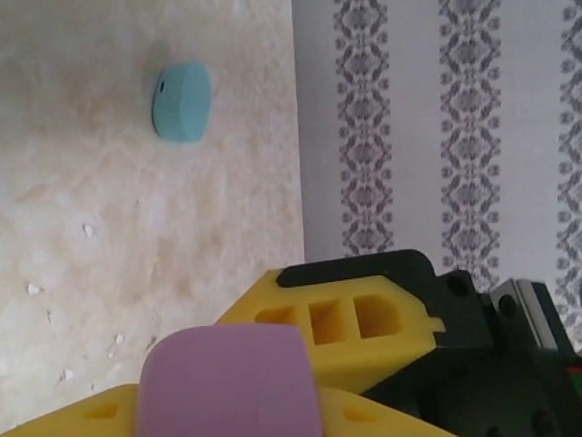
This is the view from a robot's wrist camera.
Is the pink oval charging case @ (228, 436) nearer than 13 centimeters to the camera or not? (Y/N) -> Y
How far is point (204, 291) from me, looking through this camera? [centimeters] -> 43.4
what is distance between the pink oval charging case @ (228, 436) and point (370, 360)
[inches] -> 2.6
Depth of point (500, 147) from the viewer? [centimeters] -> 70.8
